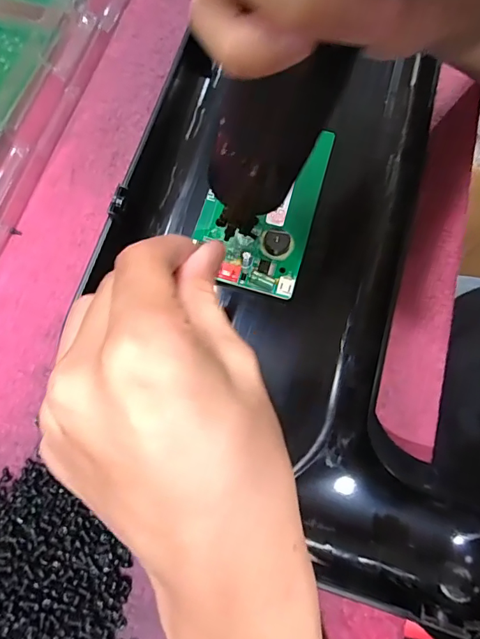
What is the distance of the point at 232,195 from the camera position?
0.218m

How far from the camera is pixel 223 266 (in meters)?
0.239

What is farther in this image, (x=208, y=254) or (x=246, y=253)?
(x=246, y=253)

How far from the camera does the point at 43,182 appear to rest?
26.1cm

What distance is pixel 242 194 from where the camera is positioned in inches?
8.55

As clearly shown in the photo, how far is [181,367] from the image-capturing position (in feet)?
0.407

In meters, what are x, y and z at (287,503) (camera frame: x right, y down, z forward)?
(0.015, 0.058, 0.152)

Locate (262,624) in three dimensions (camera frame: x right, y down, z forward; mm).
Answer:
(6, 87, 139)

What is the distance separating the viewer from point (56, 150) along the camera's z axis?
0.267 m

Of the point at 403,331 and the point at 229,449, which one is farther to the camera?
the point at 403,331

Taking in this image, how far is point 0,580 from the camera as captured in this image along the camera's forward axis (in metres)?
0.198

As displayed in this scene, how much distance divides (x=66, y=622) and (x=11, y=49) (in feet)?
1.043

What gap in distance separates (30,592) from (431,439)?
194 mm

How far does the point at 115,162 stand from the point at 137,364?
18.9 centimetres

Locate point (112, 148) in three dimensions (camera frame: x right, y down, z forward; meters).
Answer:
(-0.078, -0.105, 0.270)

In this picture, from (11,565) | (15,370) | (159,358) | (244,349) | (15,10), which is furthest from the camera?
(15,10)

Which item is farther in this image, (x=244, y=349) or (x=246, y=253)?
(x=246, y=253)

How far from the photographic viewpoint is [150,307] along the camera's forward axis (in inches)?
5.07

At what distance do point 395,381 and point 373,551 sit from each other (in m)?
0.079

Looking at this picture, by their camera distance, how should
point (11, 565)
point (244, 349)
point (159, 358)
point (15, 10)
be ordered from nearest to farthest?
point (159, 358)
point (244, 349)
point (11, 565)
point (15, 10)

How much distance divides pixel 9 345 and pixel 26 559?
101 millimetres

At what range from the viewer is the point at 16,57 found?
264 millimetres

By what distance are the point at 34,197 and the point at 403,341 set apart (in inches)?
8.72
